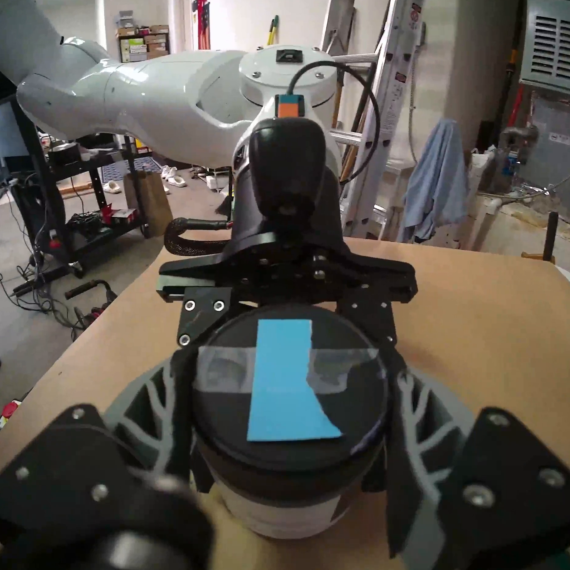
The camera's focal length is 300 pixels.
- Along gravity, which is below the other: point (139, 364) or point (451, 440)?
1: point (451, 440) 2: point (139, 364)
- 2
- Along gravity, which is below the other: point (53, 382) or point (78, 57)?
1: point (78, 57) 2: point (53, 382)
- 2
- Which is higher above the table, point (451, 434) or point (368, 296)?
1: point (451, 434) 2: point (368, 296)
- 1
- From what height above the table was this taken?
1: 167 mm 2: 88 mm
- 1
